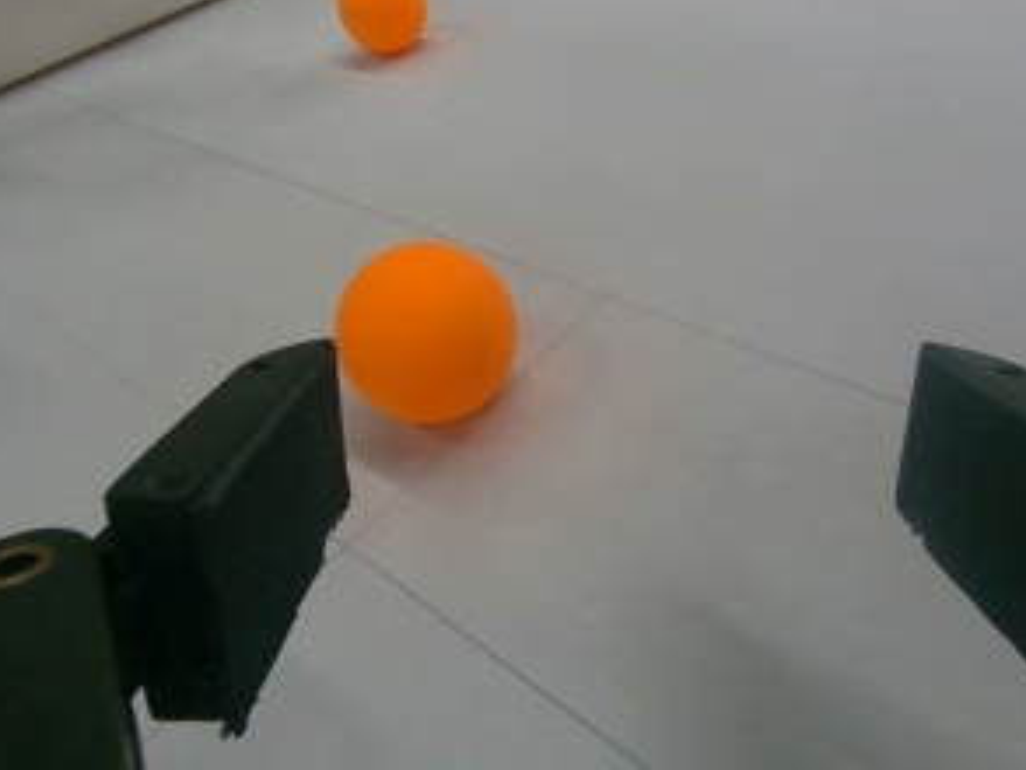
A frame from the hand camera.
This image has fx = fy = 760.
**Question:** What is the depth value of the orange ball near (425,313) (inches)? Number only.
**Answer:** 6.1

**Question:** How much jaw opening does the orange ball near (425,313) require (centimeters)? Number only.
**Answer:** 3.7

